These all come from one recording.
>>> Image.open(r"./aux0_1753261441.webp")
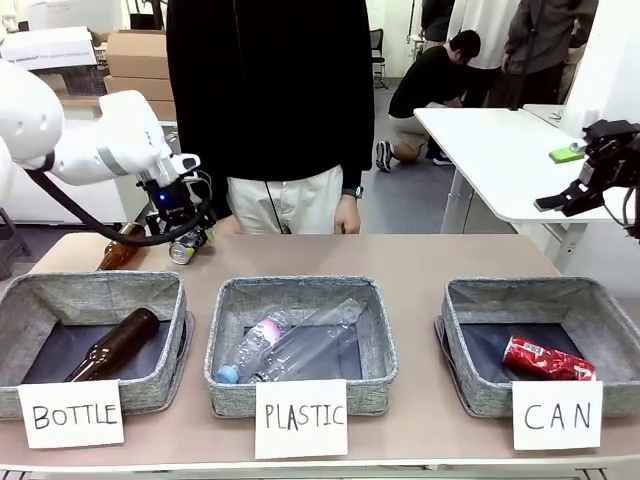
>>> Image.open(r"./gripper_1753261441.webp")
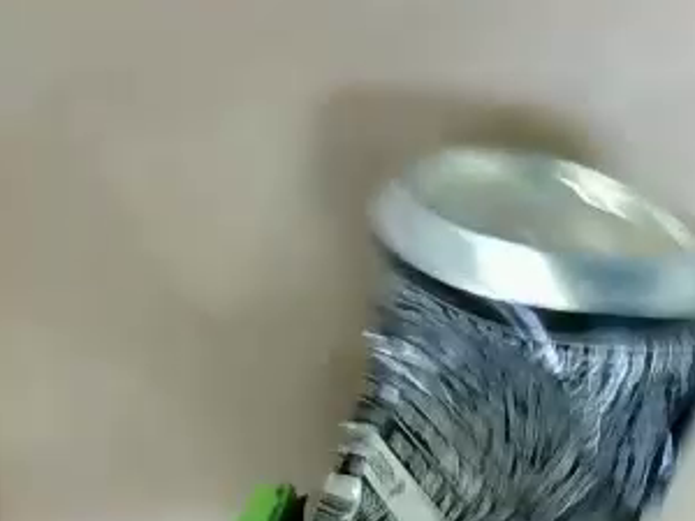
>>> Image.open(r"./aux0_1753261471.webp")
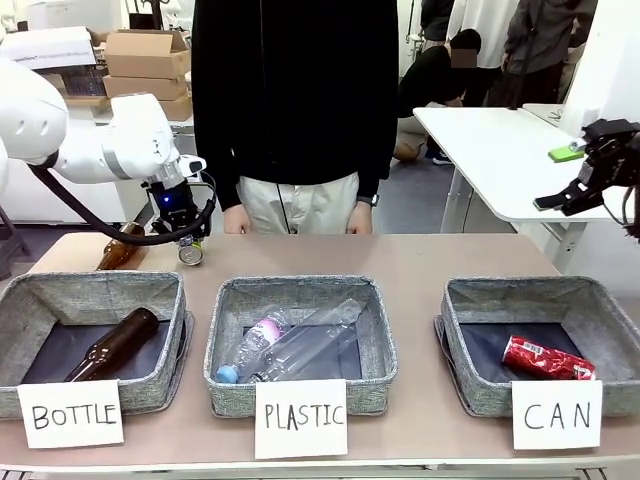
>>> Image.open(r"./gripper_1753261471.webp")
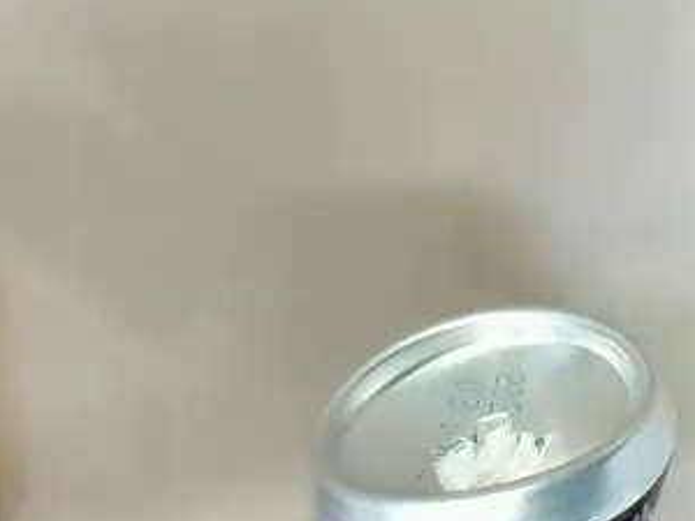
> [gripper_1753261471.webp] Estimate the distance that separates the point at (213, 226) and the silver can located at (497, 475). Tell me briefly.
5.8 centimeters or so.
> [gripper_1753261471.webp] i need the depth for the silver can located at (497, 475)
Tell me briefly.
Looks like 10.1 centimeters.
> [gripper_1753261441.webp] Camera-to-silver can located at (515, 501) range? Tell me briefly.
12.0 centimeters from the camera.
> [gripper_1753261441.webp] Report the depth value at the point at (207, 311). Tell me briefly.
That's 13.0 centimeters.
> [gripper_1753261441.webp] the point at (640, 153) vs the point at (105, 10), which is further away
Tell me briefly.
It's the point at (640, 153).
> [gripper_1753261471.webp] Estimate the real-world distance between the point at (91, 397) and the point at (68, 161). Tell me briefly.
Roughly 4.0 centimeters in a straight line.
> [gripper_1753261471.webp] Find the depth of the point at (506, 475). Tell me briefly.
It's roughly 10.1 centimeters from the lens.
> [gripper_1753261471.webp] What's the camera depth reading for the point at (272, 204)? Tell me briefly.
Its depth is about 13.0 centimeters.
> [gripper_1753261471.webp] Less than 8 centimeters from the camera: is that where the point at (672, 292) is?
no
